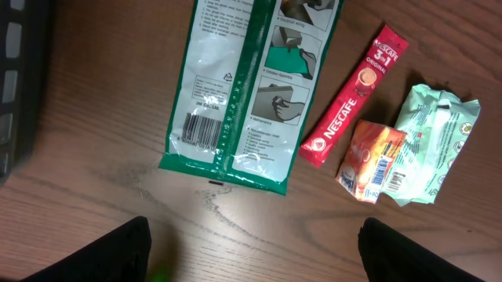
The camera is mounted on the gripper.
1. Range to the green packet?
0.247 m.
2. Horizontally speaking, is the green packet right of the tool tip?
No.
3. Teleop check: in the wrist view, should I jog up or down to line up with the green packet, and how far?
0.011 m up.
